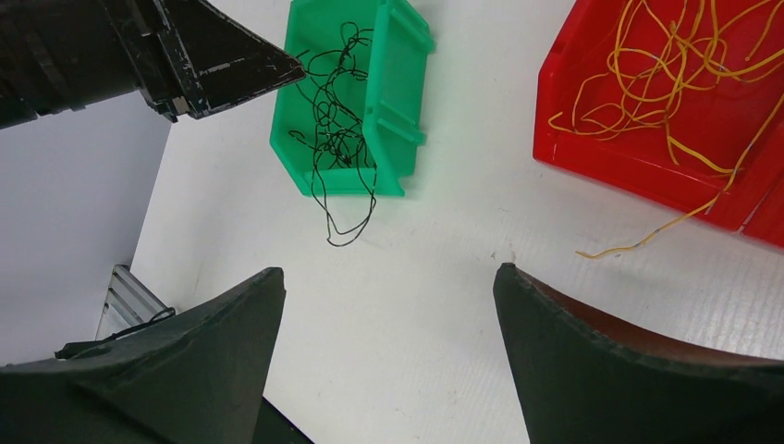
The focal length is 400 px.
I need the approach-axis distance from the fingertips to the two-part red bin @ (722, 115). Approx. 12.1 cm.
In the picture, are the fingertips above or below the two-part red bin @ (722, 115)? In the picture, the fingertips are below the two-part red bin @ (722, 115).
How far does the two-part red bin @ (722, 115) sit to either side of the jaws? Around 19.9 cm to the right.
